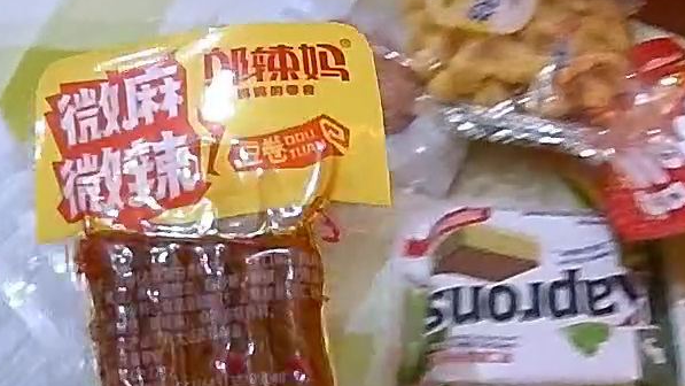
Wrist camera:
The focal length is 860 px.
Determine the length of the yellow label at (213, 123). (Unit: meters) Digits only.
0.064

